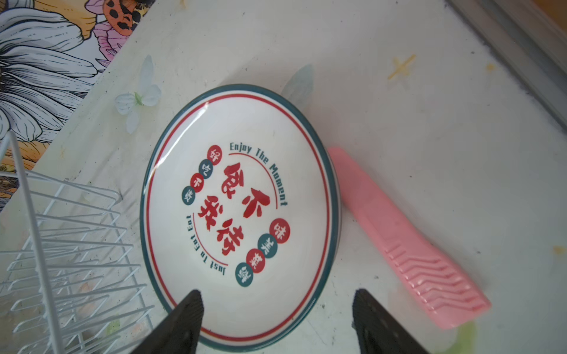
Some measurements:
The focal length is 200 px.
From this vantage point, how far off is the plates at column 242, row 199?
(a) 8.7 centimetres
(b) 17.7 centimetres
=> b
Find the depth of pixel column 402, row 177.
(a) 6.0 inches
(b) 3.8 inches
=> a
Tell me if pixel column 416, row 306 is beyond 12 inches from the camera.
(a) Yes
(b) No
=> b
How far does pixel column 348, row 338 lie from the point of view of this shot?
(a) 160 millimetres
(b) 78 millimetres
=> a
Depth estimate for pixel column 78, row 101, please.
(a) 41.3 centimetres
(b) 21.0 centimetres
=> a
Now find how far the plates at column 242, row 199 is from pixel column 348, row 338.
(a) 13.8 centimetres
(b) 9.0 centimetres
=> a
